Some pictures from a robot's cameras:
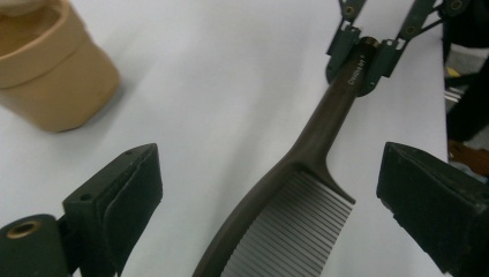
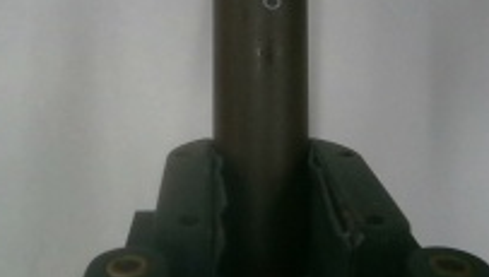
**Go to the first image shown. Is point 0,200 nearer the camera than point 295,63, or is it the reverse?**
Point 0,200.

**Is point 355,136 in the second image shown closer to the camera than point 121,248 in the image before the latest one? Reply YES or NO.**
NO.

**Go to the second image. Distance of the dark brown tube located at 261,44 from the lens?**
Around 8 centimeters.

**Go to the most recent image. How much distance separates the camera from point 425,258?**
Around 7 centimeters.

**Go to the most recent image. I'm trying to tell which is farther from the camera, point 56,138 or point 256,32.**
Point 56,138.

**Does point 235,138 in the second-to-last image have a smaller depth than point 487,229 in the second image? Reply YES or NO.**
NO.

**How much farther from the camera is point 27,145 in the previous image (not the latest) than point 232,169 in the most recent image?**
11 centimeters.

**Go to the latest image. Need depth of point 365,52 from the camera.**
Around 20 centimeters.

